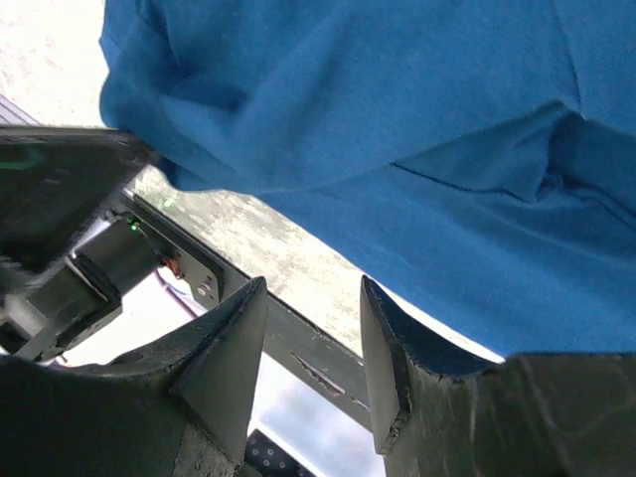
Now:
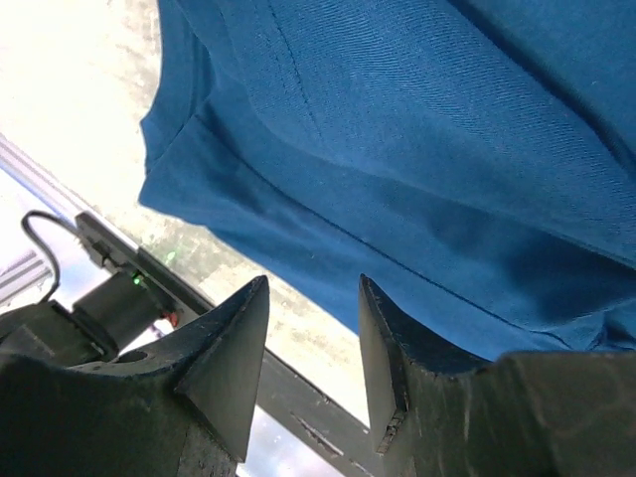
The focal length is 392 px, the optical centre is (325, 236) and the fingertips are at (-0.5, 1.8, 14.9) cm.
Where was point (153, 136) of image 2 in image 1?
[111, 52]
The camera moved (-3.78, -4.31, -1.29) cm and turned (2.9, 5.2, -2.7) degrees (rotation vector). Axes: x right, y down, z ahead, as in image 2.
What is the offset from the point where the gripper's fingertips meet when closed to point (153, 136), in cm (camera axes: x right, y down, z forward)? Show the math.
Match in image 1: (111, 52)
Lens distortion: small
With the camera's turn undone = (111, 52) rotated by (-2.9, -5.2, 2.7) degrees = (77, 56)
Shift in y = 56 - 136 = -80 px
Pixels from centre = 56 - 236 = -180 px
Depth = (focal length * move down - pixels from centre * move ahead) / shift = (392 * (-4.31) - (-180) * (-1.29)) / (-80) = (-1689.52 - 232.2) / (-80) = -1921.72 / (-80) = 24.0 cm
Right of the camera = (x - centre x) * depth / focal length = (153 - 325) * 24.0 / 392 = -10.5 cm
Down from the camera = (y - centre y) * depth / focal length = (136 - 236) * 24.0 / 392 = -6.1 cm
From the fingertips = (right, down, depth) - fingertips = (-10.5, -6.1, 24.0) - (-0.5, 1.8, 14.9) = (-10.0, -7.9, 9.1) cm
Between the fingers? no
